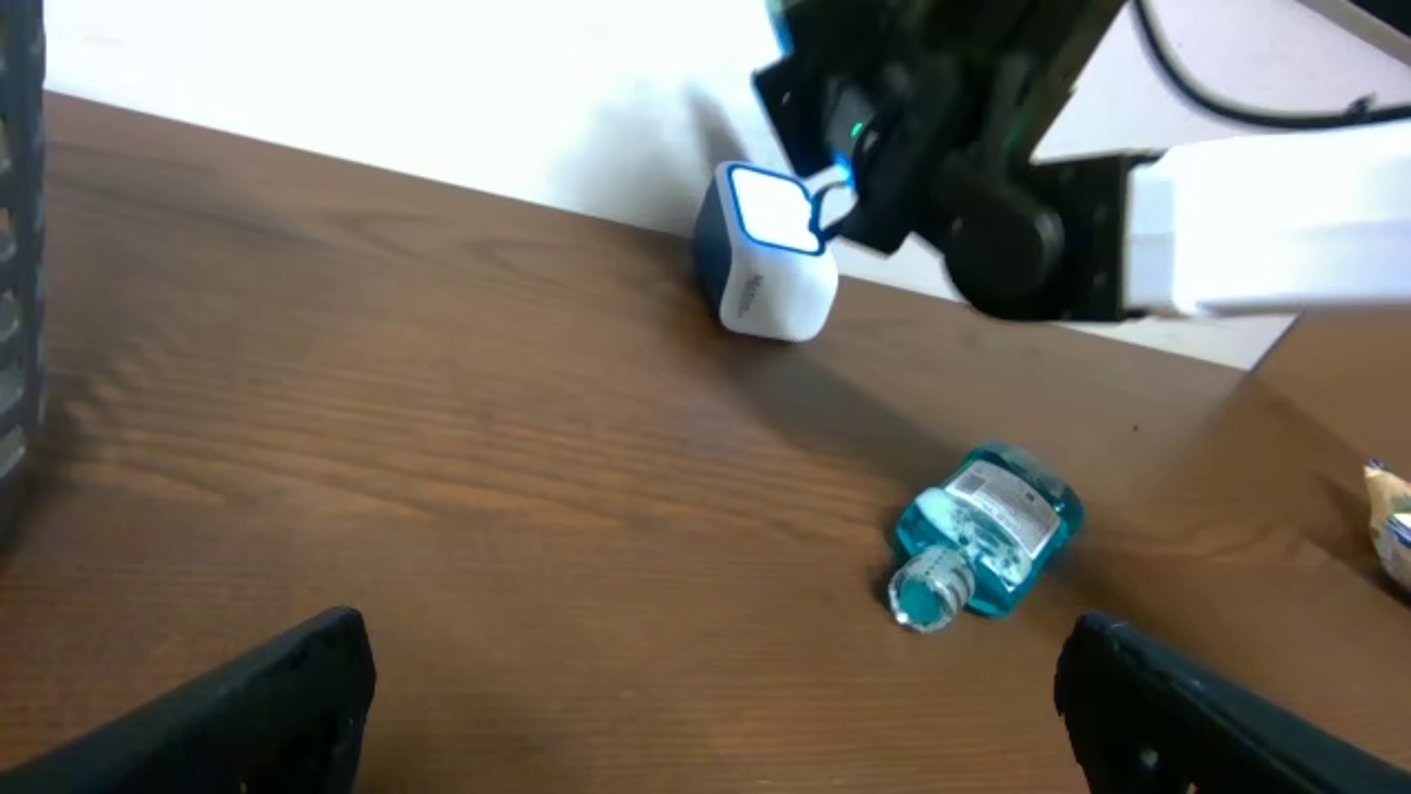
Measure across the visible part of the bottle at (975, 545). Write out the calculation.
Actual size ~ 6.8 cm
Endpoints: (924, 494), (1023, 594)
Size in pixels = sqrt((1023 - 924)**2 + (594 - 494)**2) = 141 px
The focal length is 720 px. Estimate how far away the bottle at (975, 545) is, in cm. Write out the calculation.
Depth = focal length * actual size / size in pixels = 720 * 6.8 / 141 = 34.7 cm
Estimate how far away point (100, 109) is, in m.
0.447
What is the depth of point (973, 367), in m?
0.623
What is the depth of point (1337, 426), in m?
0.832
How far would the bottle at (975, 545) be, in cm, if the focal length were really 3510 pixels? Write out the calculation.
Depth = focal length * actual size / size in pixels = 3510 * 6.8 / 141 = 169.3 cm
